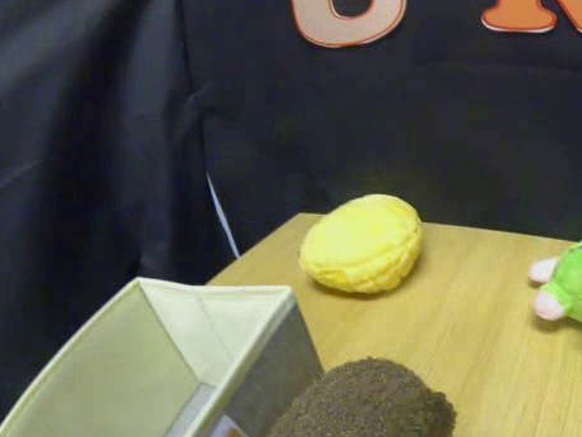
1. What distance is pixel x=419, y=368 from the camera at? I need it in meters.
It's roughly 0.393 m from the lens.
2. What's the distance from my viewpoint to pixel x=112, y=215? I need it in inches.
It's roughly 38.7 in from the lens.
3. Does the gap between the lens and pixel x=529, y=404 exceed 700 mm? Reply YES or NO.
NO
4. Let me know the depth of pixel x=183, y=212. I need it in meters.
Around 1.087 m.
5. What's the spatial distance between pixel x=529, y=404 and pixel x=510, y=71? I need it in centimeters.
It comes to 60.1 cm.
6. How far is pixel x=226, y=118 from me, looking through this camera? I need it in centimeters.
About 108.4 cm.
